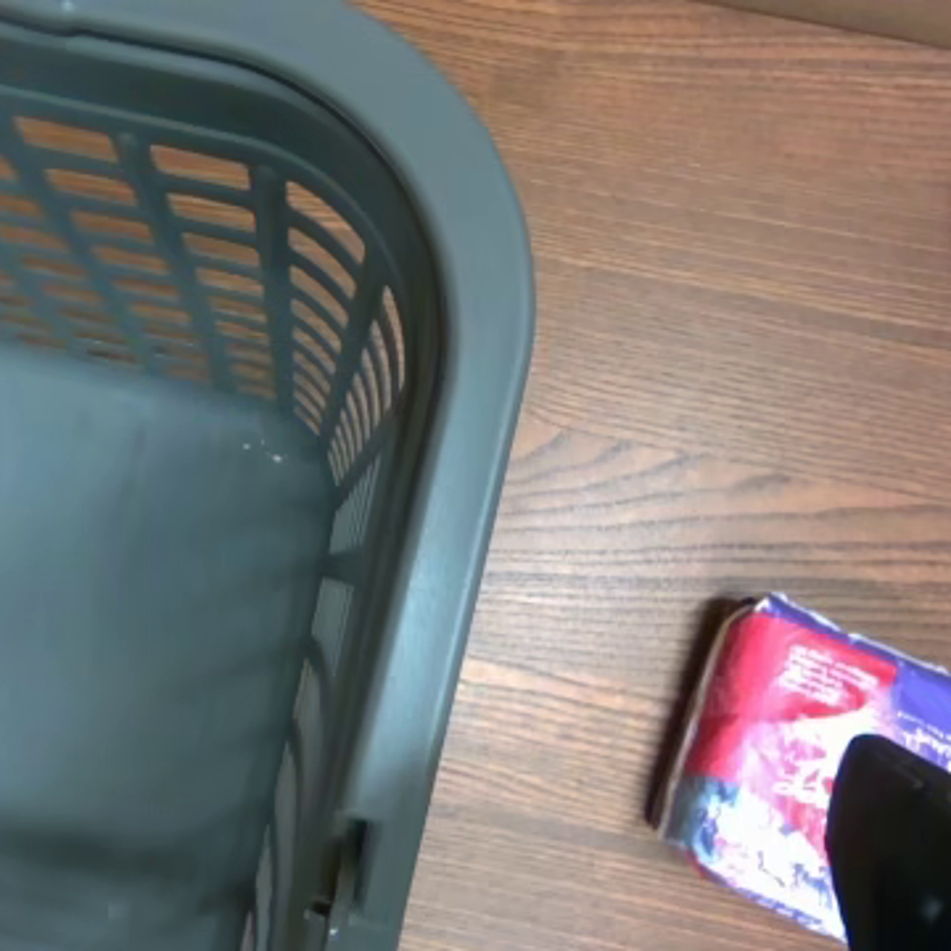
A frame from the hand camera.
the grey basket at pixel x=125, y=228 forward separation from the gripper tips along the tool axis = 193 millimeters.
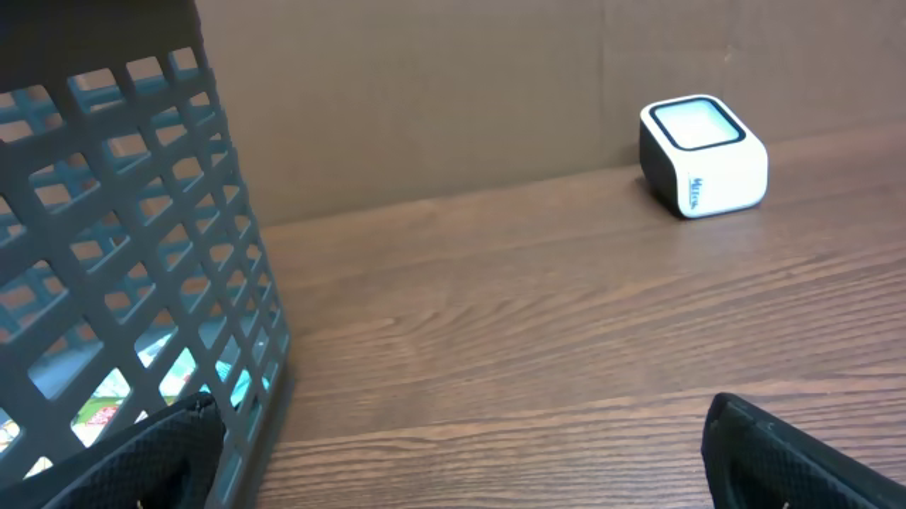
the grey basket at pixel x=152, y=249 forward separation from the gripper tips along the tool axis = 103 millimeters.
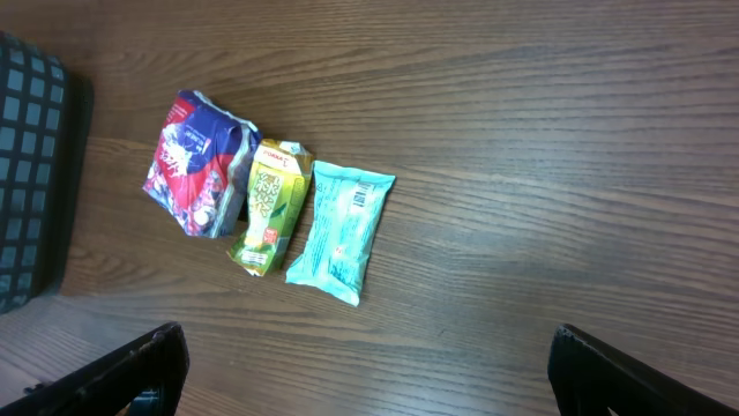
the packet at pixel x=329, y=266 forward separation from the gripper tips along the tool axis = 244 millimeters.
